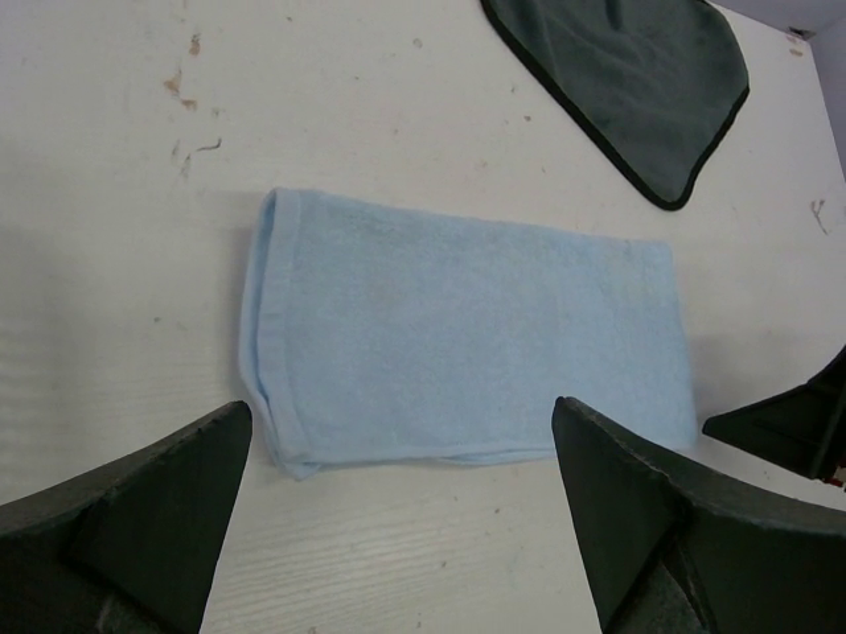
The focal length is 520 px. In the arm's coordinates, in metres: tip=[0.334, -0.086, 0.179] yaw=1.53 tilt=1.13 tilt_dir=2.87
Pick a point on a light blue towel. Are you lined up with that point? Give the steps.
Light blue towel: at (410, 336)
Going straight down, the gripper lands at: (295, 424)
Offset right in the image ≈ 0.075 m
Offset up in the image ≈ 0.058 m
Image right, in the arm's axes = (cos(yaw), sin(yaw)) = (cos(1.53), sin(1.53)) = (0.041, 0.999)
Image up, in the arm's axes = (-sin(yaw), cos(yaw)) = (-0.999, 0.041)
Move = offset right · image right + offset up · image up = 0.075 · (0.041, 0.999) + 0.058 · (-0.999, 0.041) = (-0.055, 0.077) m
New position = tip + move = (0.334, -0.086) + (-0.055, 0.077) = (0.279, -0.009) m
Distance to move = √((-0.055)² + 0.077²) = 0.095 m
Lined up (within 0.02 m)? 0.095 ≥ 0.02, so no
